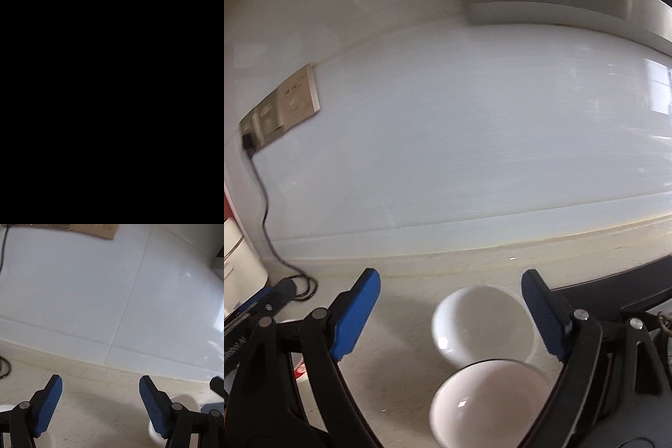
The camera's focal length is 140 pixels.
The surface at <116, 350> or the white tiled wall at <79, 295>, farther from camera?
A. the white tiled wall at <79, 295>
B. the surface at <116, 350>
B
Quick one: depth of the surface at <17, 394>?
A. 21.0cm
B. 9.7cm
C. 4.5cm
A
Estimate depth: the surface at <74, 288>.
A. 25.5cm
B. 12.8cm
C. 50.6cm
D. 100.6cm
A
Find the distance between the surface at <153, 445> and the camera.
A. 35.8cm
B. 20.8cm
B
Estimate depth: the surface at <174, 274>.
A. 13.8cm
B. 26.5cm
B
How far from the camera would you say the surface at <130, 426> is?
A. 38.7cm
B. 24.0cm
B
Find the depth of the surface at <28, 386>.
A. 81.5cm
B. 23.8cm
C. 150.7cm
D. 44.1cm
B
